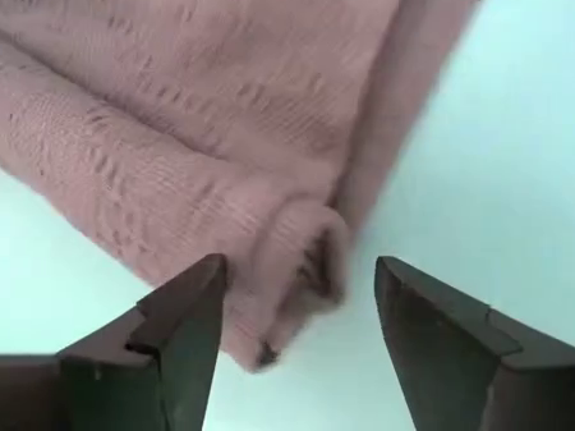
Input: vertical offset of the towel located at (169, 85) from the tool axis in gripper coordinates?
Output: 4.1 cm up
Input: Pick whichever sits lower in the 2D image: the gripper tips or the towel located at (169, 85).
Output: the gripper tips
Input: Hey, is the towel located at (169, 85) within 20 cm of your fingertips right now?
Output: yes
